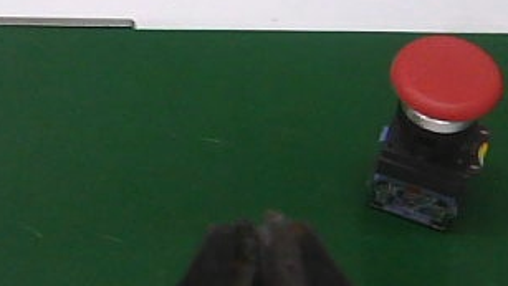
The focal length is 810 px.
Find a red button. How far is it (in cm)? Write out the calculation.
Position in the image: (444, 76)
Endpoints: (391, 77), (502, 77)
Apparent size = 502 - 391 = 111 px
Actual size ~ 3.9 cm
Depth = focal length * actual size / apparent size = 810 * 3.9 / 111 = 28.5 cm
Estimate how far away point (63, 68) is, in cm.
38.3
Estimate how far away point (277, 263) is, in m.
0.101
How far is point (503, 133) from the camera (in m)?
0.361
